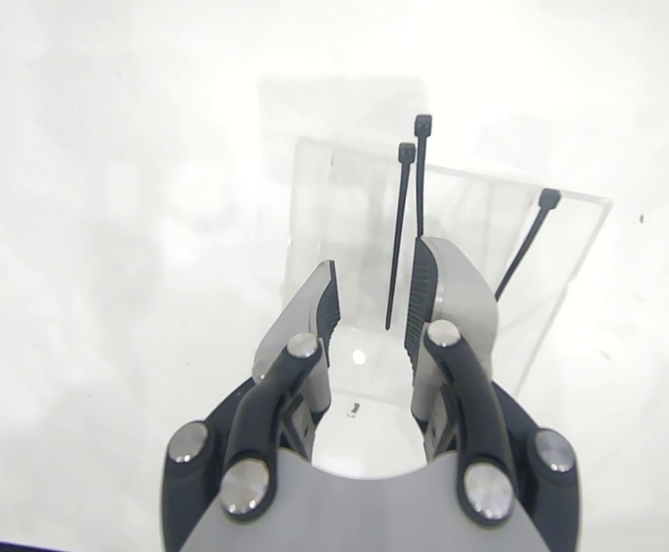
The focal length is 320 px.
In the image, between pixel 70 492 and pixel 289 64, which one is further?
pixel 70 492

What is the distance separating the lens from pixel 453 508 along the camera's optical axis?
0.215 ft

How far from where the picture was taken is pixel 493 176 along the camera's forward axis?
123 millimetres

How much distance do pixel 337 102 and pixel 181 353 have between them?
15.8 cm

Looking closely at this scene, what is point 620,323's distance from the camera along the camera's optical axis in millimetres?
136

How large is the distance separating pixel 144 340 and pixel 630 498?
29.7 cm

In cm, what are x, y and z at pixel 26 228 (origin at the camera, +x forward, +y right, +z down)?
(17.8, -15.2, -2.5)

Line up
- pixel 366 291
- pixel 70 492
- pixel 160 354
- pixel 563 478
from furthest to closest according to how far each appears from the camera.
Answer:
pixel 70 492
pixel 160 354
pixel 366 291
pixel 563 478

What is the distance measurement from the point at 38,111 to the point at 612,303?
0.27m

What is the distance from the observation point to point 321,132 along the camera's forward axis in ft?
0.43

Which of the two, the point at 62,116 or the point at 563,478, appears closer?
the point at 563,478

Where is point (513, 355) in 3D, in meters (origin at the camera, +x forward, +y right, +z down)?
(0.153, 0.091, 0.040)

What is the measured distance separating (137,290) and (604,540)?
0.32 metres

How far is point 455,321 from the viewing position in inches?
2.94

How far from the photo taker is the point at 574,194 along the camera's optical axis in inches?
4.67

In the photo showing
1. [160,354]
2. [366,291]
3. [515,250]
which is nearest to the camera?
[515,250]

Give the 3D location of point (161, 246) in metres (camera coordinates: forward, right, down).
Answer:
(0.168, -0.084, -0.015)

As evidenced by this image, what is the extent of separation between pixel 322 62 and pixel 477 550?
0.15m

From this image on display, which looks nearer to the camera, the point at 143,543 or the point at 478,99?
the point at 478,99

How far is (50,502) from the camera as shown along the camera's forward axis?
27.9cm

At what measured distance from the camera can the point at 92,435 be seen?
23.7 cm

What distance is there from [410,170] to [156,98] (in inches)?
4.31

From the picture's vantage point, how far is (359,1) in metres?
0.11
